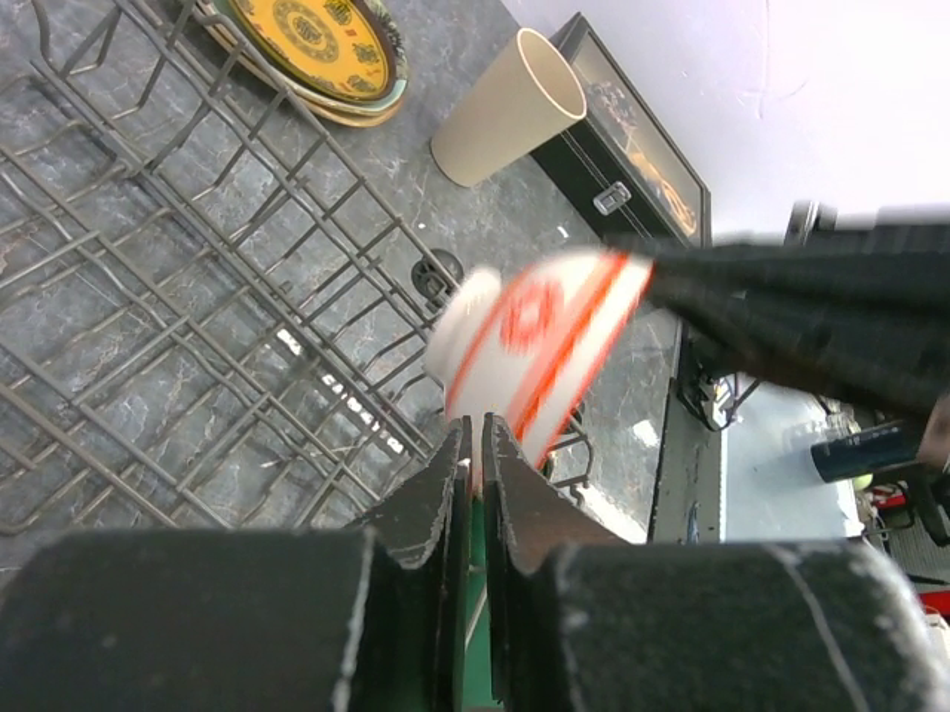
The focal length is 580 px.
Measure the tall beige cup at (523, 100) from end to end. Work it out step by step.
Actual size ≈ 14.6 cm
Edge pixels: (448, 176), (565, 60)
Size in pixels = √((565 - 448)² + (176 - 60)²) = 165 px
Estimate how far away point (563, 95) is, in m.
0.525
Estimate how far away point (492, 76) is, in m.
0.481
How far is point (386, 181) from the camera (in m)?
0.482
